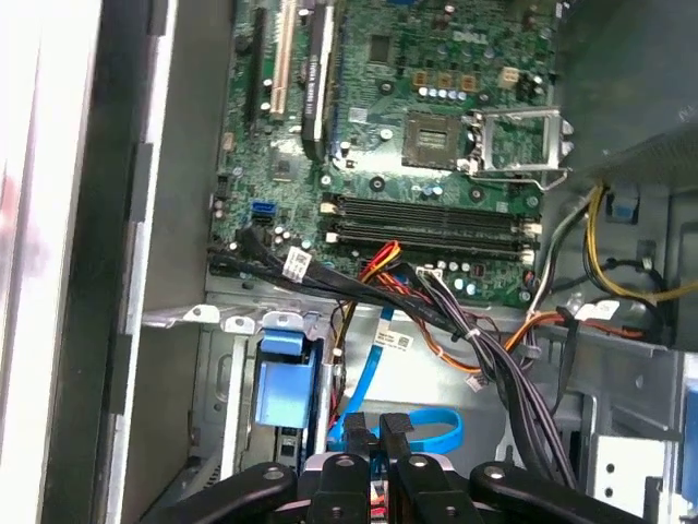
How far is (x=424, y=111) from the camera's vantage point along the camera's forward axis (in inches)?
12.81

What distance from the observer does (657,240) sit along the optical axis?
33.5cm

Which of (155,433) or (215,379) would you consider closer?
(155,433)

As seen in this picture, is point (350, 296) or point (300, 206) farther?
point (300, 206)

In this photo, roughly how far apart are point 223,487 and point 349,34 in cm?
32.6

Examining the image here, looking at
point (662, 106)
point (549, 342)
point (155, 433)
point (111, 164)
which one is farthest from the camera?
point (549, 342)

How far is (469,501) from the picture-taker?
91 millimetres

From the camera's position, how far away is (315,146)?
10.51 inches

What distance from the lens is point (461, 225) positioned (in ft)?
1.041

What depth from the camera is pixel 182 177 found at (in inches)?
9.80

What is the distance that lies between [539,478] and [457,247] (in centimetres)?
20.3

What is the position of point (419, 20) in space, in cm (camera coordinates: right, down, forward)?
(5.6, -19.0, 33.1)

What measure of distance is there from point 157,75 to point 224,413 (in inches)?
9.66

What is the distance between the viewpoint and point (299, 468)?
0.186m

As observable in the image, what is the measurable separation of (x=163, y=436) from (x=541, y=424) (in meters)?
0.221

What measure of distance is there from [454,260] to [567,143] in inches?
4.42

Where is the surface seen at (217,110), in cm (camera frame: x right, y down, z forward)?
(-9.4, -11.4, 31.4)

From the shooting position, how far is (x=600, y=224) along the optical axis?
335mm

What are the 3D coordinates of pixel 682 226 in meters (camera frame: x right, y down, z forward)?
(0.257, -0.031, 0.327)

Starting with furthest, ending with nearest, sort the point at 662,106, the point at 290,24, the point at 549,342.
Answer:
the point at 290,24, the point at 549,342, the point at 662,106

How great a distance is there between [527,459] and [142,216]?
0.695 feet

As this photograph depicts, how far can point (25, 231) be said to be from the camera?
341 millimetres

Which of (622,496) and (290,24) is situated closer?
(622,496)
